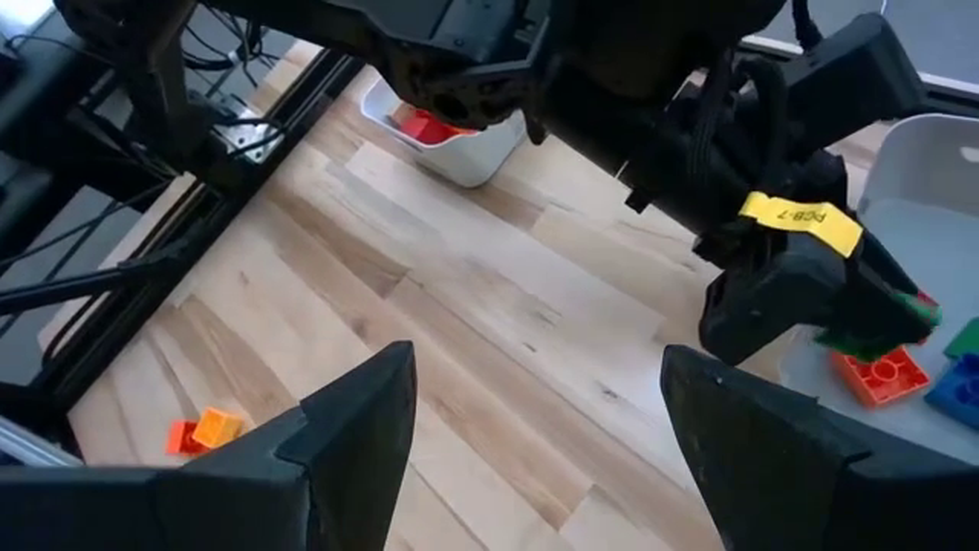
With columns numbered from the right edge, is the column shift that would bring the red block seen at x=884, y=380 to the centre positive or negative?
Positive

If someone accidentally deleted half the image and the red block seen at x=884, y=380 vanished, which half went, right or left?
Right

To push the blue brick seen at x=953, y=397 aside, should the gripper travel along the left or right part of the frame?
Right

